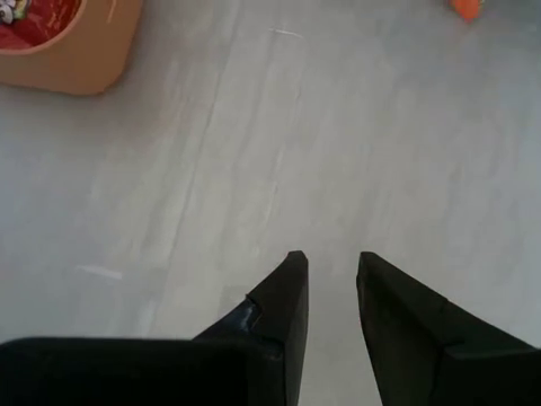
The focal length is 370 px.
From the camera, how far is the spot at pixel x=526, y=74? [metres]

0.212

Depth to the spot at pixel x=460, y=289, please. [metres]

0.192

What's the camera's distance to the spot at pixel x=268, y=203? [metres]

0.209

